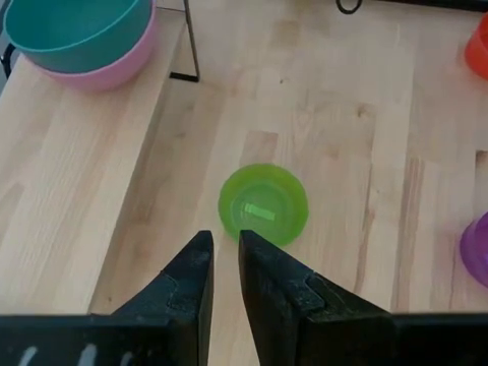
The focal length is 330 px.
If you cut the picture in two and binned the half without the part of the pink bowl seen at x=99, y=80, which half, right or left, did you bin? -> Right.
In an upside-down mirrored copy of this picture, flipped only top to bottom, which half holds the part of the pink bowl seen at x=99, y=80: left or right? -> Left.
